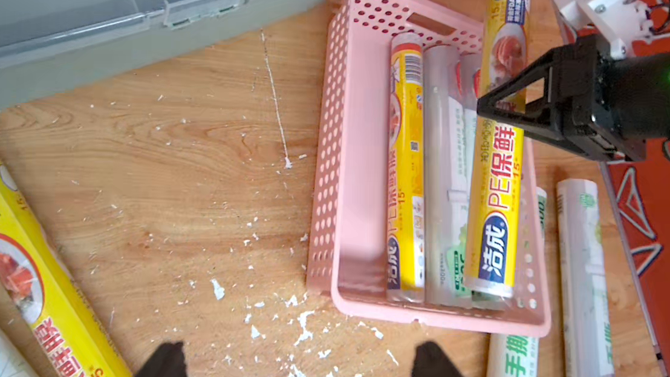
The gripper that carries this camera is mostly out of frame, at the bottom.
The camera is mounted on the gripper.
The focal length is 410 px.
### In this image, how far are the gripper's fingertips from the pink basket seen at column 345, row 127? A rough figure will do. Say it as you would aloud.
Thirty-two centimetres

